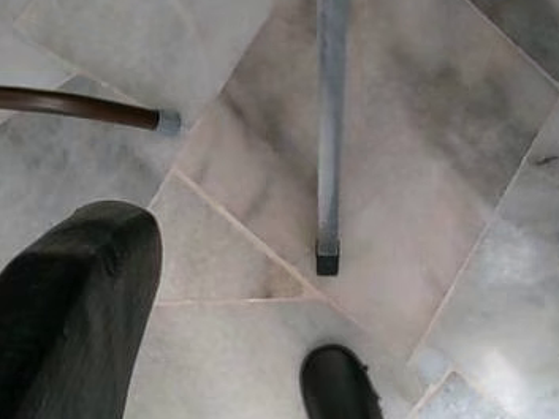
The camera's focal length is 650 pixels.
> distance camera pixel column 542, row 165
64.7 cm.
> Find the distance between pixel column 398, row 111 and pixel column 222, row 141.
18.4 cm.
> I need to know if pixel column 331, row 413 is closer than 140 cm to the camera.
Yes.
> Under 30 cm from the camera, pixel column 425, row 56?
No.
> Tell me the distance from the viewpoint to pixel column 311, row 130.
65.8 cm.
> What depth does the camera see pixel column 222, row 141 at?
66.3 cm.
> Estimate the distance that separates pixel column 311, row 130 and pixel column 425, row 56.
14.3 cm.
